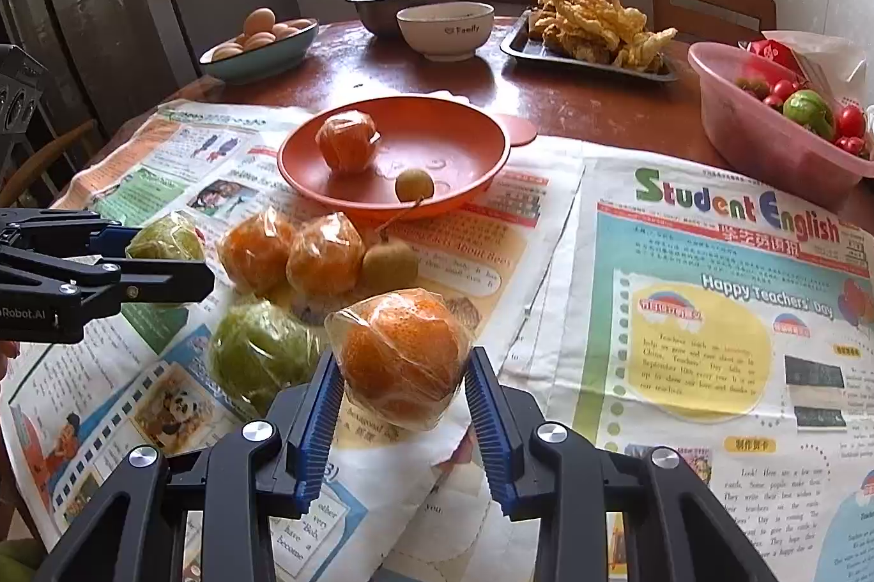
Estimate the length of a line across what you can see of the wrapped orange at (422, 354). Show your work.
Real size ≈ 3.7 cm
Edges: (344, 380), (469, 340)
Apparent size = √((469 - 344)² + (380 - 340)²) = 131 px
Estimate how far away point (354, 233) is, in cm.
18.5
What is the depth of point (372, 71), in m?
0.42
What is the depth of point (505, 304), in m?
0.18
